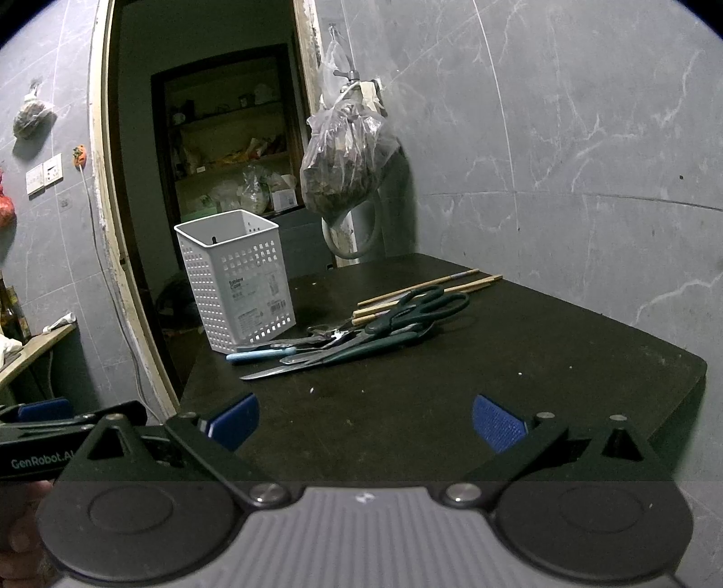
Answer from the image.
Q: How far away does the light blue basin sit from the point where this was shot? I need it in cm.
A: I can't see the light blue basin here.
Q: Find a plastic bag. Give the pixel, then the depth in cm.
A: (346, 167), 66.0 centimetres
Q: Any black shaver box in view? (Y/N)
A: N
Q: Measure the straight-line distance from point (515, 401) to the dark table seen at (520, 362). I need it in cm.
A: Going straight from point (515, 401) to the dark table seen at (520, 362) covers 6.0 centimetres.
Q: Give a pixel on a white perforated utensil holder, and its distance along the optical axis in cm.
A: (237, 281), 37.3 centimetres
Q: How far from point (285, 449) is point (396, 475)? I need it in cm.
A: Point (396, 475) and point (285, 449) are 8.4 centimetres apart.
